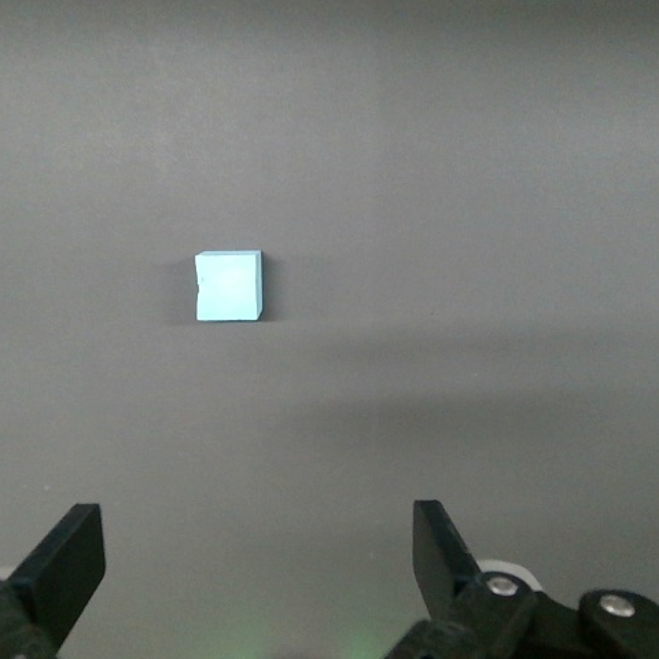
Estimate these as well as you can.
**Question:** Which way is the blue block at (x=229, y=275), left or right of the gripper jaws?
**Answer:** left

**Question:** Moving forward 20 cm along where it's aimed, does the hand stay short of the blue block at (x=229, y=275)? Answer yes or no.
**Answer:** yes

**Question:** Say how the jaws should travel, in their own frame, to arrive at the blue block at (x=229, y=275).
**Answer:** left by 5.0 cm, up by 8.9 cm, forward by 34.3 cm

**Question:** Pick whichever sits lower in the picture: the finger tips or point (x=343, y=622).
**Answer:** point (x=343, y=622)

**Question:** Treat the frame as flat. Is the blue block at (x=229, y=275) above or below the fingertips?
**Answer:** above

